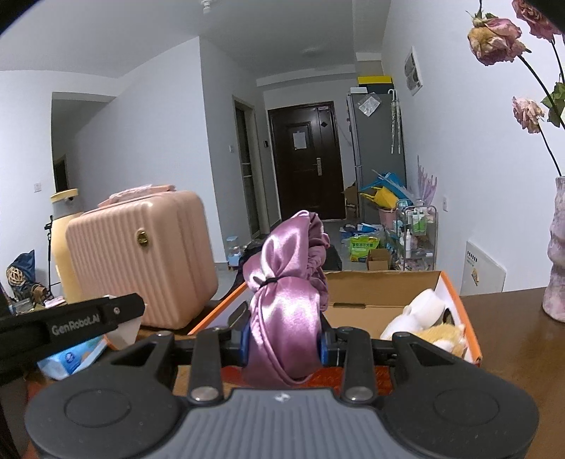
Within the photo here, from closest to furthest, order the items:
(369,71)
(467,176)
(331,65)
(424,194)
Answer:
(467,176) → (424,194) → (369,71) → (331,65)

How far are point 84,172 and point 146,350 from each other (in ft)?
14.04

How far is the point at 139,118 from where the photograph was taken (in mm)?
2513

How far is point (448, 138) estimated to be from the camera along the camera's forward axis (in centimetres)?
125.0

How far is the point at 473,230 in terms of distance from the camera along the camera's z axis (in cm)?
107.7

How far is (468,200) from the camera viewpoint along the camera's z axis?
111.5cm

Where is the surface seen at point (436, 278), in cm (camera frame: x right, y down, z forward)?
(25.7, 4.0, 38.7)

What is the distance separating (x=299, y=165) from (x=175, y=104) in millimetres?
2593

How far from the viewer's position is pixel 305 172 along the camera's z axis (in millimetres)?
4526

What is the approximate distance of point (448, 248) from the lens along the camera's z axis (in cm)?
146.4

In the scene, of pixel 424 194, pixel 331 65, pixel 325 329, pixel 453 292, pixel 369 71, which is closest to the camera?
pixel 325 329

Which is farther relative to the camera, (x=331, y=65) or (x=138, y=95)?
(x=331, y=65)

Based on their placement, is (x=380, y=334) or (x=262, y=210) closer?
(x=380, y=334)

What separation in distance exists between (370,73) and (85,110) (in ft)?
13.51

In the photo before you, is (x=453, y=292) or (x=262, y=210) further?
(x=262, y=210)

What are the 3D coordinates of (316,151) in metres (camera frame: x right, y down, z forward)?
(0.586, -1.813, 4.357)

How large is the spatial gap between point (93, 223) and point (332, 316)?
0.46 metres

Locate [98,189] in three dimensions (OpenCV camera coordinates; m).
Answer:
(-2.624, -0.928, 2.976)

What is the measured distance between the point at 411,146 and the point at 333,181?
7.776 ft

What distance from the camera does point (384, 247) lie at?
7.952ft

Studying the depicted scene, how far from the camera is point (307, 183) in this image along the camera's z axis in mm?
4586

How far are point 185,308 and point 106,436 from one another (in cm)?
40.7

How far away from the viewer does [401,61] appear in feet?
5.75
